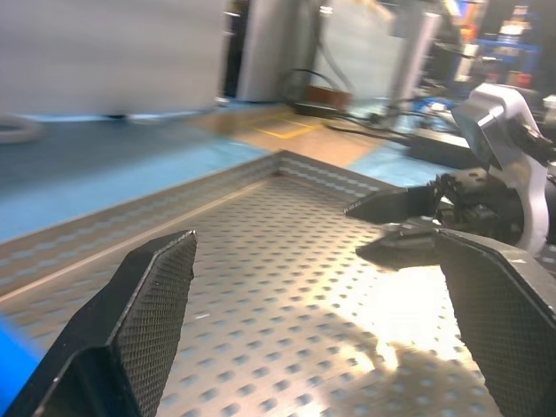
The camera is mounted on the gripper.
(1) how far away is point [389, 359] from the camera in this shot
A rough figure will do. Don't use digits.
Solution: Twenty-three centimetres
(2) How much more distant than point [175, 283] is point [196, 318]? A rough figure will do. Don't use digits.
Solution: Fifteen centimetres
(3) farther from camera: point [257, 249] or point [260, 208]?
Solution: Point [260, 208]
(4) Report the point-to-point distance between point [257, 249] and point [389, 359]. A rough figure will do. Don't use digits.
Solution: Fifteen centimetres
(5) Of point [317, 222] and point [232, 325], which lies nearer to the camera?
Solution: Point [232, 325]
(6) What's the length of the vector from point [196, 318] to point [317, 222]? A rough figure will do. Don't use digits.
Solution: Twenty centimetres
